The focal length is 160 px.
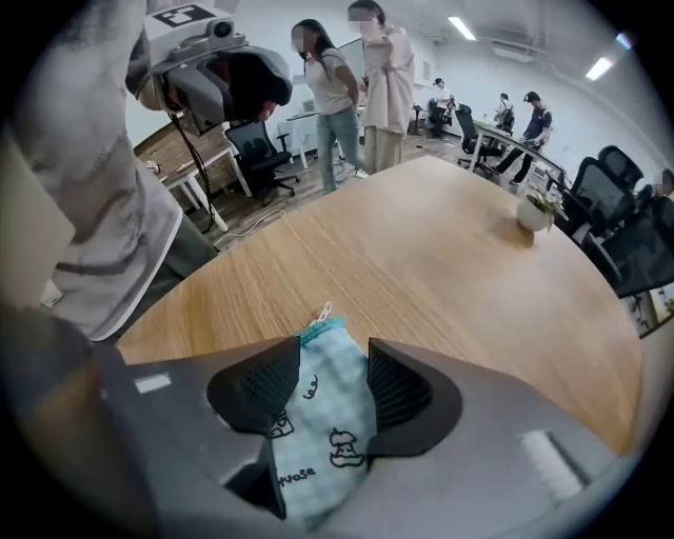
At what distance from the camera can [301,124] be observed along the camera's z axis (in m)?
2.09

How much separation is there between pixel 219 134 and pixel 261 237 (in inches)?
110.61

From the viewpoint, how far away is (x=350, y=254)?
0.18 m

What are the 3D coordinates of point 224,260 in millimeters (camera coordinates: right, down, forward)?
(-155, -6, 195)

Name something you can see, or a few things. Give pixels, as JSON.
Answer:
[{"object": "zipper pouch", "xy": [320, 422]}]

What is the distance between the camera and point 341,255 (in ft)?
0.58

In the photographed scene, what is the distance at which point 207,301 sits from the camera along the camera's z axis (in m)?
0.16

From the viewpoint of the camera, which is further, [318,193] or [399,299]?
[318,193]

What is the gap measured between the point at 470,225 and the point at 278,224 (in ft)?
0.91

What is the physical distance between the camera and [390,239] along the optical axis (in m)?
0.18

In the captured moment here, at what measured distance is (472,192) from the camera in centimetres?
23.1

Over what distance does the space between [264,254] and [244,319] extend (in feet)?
0.28

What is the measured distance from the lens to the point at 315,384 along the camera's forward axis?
0.297 feet

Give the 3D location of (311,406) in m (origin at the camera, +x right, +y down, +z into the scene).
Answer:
(-0.016, 0.090, 0.080)

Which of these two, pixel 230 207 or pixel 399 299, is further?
pixel 230 207

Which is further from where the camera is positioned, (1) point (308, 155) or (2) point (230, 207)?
(1) point (308, 155)

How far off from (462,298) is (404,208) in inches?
5.67

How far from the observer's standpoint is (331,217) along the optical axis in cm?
21.8
